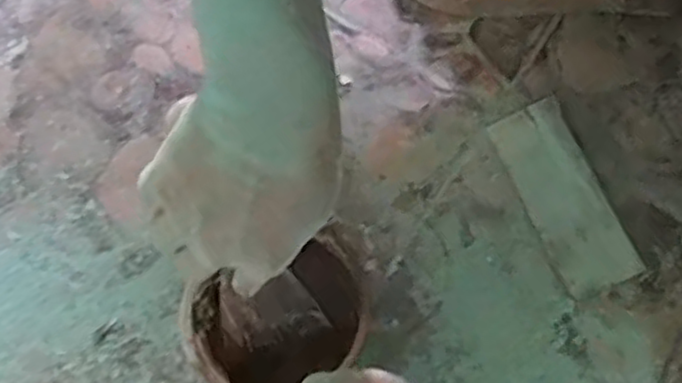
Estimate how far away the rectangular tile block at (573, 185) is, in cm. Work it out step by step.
Opposite edges: (516, 112), (608, 286)
Real size: about 14.2 cm
Size in the image = sqrt((608 - 516)^2 + (286 - 112)^2) = 197 px
Focal length: about 710 px
Distance = focal length * real size / size in the image = 710 * 14.2 / 197 = 51.2 cm
